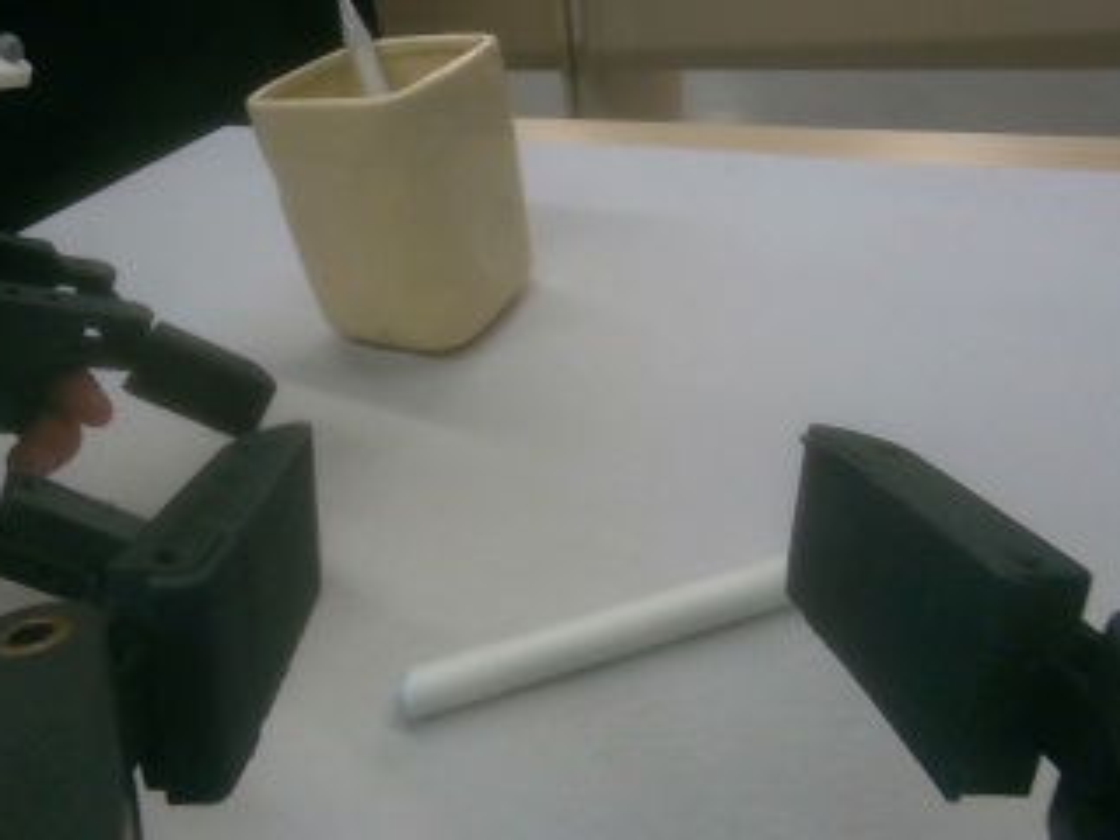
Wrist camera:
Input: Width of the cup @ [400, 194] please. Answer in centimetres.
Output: around 9.8 cm
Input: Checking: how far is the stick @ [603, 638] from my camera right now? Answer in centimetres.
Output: around 20.0 cm
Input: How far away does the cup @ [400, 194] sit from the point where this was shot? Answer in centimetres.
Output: around 27.9 cm
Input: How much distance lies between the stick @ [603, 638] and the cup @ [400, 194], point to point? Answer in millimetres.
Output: around 173 mm
